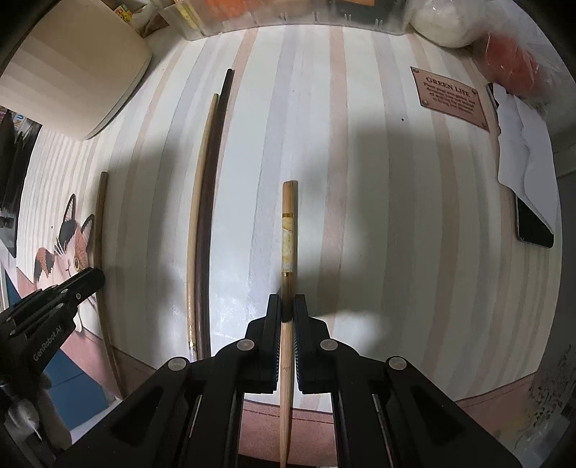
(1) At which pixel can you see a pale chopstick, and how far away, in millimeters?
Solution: (201,201), 145 millimetres
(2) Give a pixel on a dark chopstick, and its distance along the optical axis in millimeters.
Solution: (211,172), 144 millimetres
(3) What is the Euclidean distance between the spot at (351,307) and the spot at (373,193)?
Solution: 74 millimetres.
